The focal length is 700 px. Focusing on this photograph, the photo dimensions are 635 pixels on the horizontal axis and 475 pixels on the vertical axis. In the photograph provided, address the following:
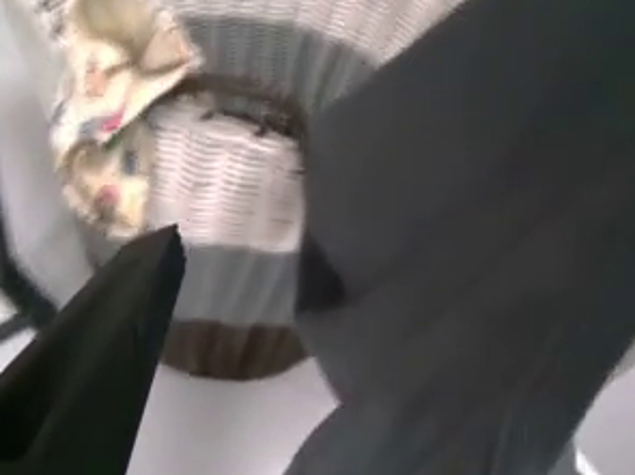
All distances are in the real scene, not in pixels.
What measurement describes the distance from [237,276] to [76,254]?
358mm

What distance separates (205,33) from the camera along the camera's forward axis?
0.820m

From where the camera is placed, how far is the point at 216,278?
2.255 feet

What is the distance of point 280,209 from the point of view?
0.595 metres

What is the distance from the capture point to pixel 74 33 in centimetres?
45.3

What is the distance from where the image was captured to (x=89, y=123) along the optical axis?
1.570ft

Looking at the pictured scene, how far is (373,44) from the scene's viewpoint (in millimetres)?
804

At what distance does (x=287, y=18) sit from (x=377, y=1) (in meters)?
0.108

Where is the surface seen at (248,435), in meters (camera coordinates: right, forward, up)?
(-0.082, 0.870, -0.247)

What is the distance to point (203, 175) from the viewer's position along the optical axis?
0.567 meters

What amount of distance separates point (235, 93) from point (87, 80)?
0.102 m

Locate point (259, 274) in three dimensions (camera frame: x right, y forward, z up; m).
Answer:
(-0.053, 0.679, -0.036)

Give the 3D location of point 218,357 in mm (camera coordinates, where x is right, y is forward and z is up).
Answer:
(-113, 838, -144)

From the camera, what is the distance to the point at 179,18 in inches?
31.49

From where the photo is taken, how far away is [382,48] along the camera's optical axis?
0.798 metres

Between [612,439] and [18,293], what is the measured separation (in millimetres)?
725
